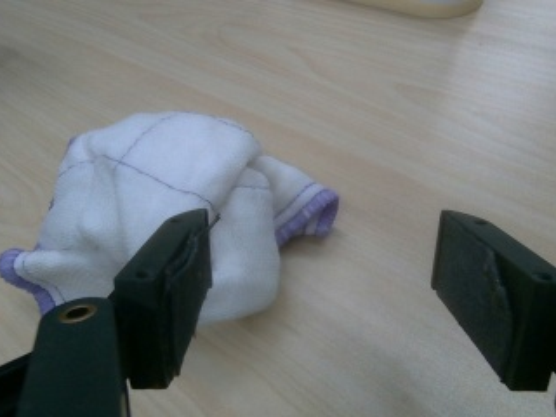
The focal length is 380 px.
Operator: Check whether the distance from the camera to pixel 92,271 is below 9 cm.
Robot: No.
